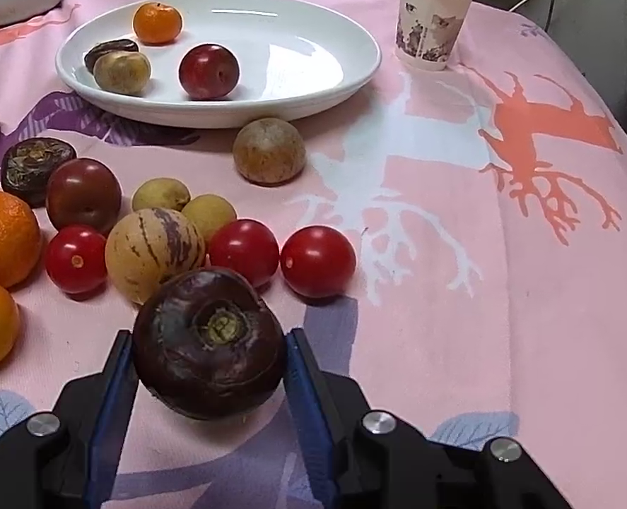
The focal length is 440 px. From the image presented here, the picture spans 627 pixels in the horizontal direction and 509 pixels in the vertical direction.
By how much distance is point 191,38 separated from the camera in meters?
0.354

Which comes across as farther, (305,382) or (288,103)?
(288,103)

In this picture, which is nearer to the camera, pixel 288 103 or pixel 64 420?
pixel 64 420

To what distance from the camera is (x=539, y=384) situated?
174mm

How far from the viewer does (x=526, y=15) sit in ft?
2.869

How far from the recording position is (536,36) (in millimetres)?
481

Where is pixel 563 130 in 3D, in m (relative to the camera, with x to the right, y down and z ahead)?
(0.213, -0.095, 0.307)

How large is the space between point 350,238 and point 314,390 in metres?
0.132

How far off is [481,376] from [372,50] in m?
0.254

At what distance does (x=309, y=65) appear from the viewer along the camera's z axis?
1.101 feet

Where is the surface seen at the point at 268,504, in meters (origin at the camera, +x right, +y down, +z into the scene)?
(-0.011, 0.087, 0.133)

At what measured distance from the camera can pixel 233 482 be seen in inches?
5.37

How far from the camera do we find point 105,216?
0.187 m

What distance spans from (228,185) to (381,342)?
12.1 cm

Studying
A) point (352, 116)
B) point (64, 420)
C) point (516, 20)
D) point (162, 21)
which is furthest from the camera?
point (516, 20)

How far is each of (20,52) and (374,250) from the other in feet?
1.279

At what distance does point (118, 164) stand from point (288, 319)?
13.9 cm

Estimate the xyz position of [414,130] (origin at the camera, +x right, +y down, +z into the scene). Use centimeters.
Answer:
(7.3, -8.5, 29.1)

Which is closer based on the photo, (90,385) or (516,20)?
(90,385)

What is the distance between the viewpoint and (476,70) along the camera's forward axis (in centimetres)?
38.0

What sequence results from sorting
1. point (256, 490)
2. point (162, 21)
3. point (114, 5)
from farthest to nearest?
point (114, 5), point (162, 21), point (256, 490)

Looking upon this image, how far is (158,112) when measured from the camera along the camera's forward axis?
0.224 meters

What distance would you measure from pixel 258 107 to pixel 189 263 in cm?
10.8
